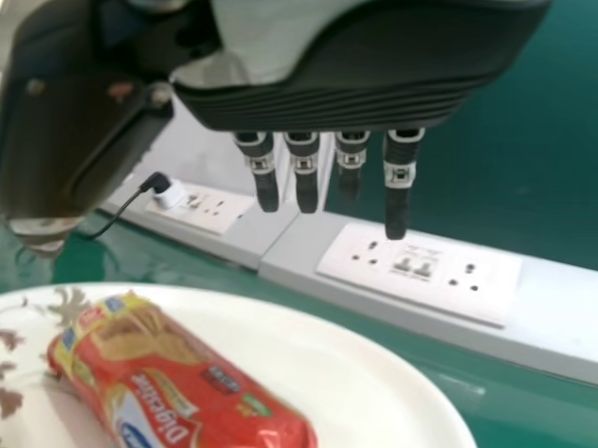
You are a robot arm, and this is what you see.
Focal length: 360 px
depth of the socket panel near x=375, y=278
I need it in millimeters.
Approx. 379 mm.
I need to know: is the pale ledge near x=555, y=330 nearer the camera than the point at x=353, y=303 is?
Yes.
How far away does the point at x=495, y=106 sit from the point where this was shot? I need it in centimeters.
Approx. 37.0 cm.
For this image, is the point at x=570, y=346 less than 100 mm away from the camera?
No.
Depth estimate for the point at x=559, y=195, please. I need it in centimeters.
Approx. 32.4 cm.
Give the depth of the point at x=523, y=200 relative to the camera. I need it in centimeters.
Approx. 35.0 cm.
